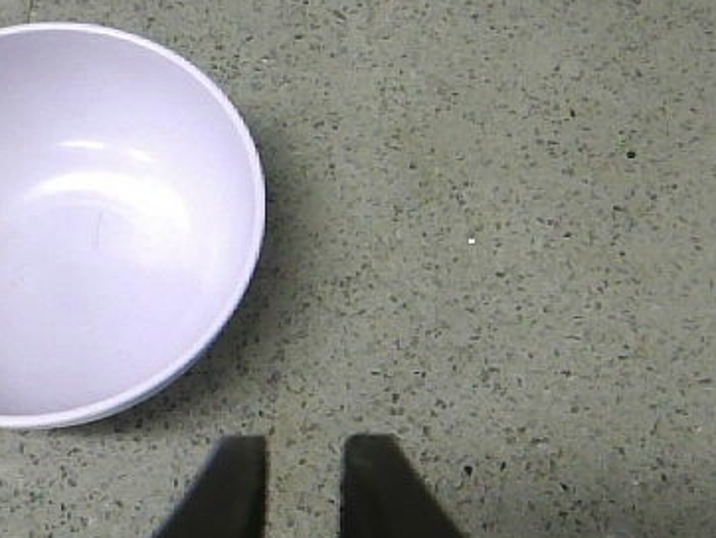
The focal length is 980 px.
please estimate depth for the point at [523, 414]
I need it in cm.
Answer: 33 centimetres
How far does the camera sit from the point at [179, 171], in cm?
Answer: 33 centimetres
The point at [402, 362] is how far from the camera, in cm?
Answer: 34 centimetres
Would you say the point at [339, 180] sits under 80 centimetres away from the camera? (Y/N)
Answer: Y
